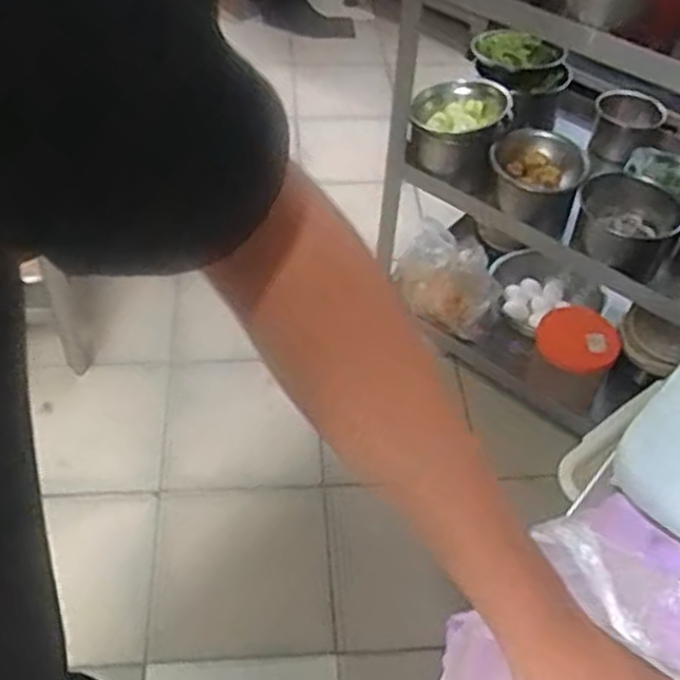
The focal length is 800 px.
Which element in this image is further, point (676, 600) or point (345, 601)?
point (345, 601)

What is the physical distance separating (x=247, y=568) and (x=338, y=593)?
0.553ft

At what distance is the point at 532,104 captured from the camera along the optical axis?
54.60 inches

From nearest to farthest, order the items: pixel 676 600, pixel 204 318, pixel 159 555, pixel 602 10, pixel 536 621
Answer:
pixel 536 621 → pixel 676 600 → pixel 602 10 → pixel 159 555 → pixel 204 318

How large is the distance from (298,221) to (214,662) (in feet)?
3.858

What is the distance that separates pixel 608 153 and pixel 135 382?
103.8 centimetres

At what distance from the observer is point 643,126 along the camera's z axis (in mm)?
1466

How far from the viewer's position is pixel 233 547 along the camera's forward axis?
1.474 m

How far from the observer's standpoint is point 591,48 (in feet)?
3.498

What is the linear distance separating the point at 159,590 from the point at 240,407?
15.03 inches

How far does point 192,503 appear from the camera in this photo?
5.016 ft

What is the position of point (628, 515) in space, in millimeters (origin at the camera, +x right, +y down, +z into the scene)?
(190, 115, 539)

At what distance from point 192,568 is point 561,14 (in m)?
1.092

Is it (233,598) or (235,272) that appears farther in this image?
(233,598)

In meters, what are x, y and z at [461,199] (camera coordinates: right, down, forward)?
(0.211, -0.246, 1.378)

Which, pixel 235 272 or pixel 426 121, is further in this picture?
pixel 426 121

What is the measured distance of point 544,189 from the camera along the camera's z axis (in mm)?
1314

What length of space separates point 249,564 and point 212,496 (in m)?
0.151

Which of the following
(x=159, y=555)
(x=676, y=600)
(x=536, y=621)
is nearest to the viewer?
(x=536, y=621)

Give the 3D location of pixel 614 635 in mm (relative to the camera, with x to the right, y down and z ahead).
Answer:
(121, 129, 365)

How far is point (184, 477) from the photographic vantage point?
5.118 feet

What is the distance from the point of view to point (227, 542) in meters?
1.483

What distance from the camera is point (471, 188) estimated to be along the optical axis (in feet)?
4.436
